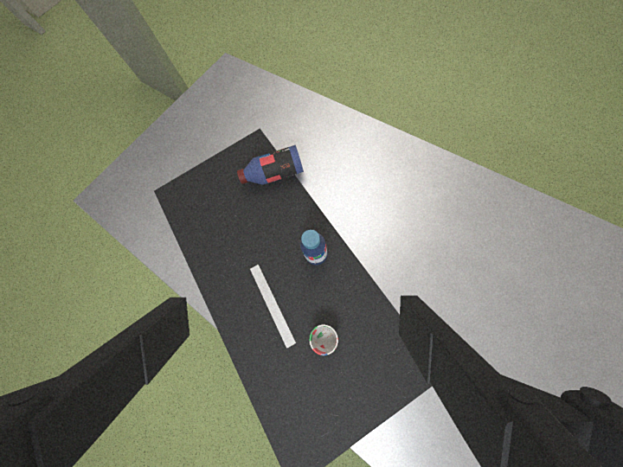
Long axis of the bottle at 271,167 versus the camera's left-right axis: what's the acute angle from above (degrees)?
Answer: Approximately 16°
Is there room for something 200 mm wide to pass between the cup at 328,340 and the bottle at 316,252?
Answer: No
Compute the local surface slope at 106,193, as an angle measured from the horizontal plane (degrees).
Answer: Approximately 0°
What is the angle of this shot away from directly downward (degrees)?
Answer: Approximately 22°
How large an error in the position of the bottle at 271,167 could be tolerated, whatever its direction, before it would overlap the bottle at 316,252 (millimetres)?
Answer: Approximately 156 mm
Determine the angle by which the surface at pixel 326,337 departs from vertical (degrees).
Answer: Approximately 90°
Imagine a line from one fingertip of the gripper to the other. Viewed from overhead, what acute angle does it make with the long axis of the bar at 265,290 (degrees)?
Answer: Approximately 62°
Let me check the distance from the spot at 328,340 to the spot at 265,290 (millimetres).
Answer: Approximately 148 mm
